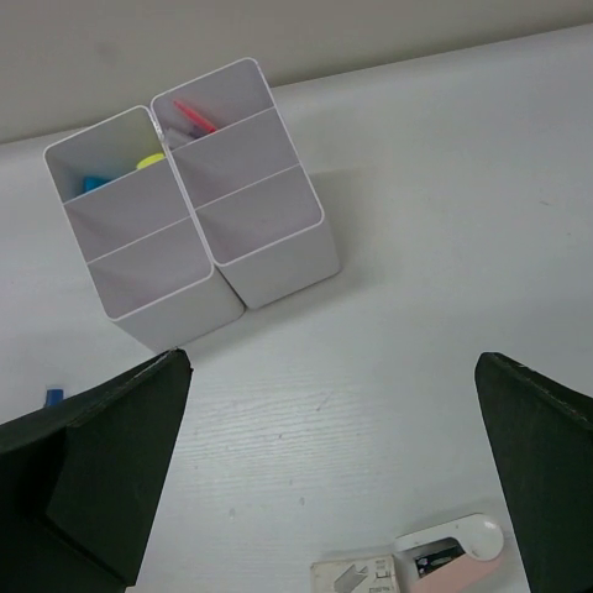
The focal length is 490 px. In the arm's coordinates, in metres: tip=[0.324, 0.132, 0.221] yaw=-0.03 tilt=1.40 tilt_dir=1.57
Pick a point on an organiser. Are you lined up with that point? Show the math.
Organiser: pixel (227, 209)
Spot straight below the gripper: (400, 486)
Error right in the image ≈ -0.115 m
Error up in the image ≈ 0.200 m
Image right, in the arm's axes = (cos(yaw), sin(yaw)) = (cos(-0.03), sin(-0.03)) = (1.000, -0.030)
Image up, in the arm's axes = (-sin(yaw), cos(yaw)) = (0.030, 1.000)
Move = error right × image right + error up × image up = -0.115 × (1.000, -0.030) + 0.200 × (0.030, 1.000) = (-0.109, 0.203) m
New position = tip + move = (0.324, 0.132) + (-0.109, 0.203) = (0.215, 0.335) m
Length of the move = √((-0.109)² + 0.203²) = 0.230 m
Lined up (within 0.02 m)? 0.230 ≥ 0.02, so no
